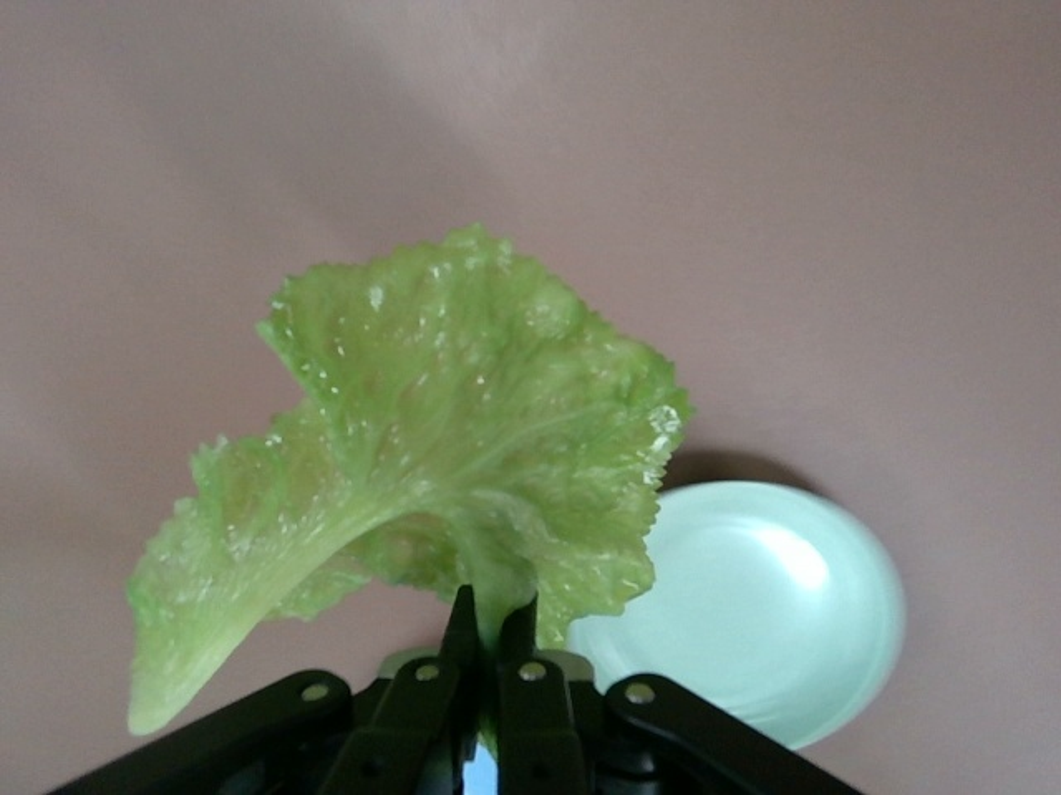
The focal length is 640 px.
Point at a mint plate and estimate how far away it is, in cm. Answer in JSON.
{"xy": [763, 605], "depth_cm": 40.5}
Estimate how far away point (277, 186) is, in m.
0.364
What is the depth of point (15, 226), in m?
0.381
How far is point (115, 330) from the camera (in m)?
0.395
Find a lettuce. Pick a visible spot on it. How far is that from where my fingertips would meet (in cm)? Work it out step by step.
Where the fingertips would meet: at (495, 647), depth ≈ 16.4 cm
Lettuce: at (433, 449), depth ≈ 14.1 cm
Forward = object depth - fingertip depth = 14.1 - 16.4 = -2.3 cm
Right of the fingertips ≈ -1.2 cm
Down from the fingertips ≈ -5.2 cm
Straight-line distance = √(forward² + right² + down²) = √((-2.3)² + (-1.2)² + (-5.2)²) = 5.8 cm
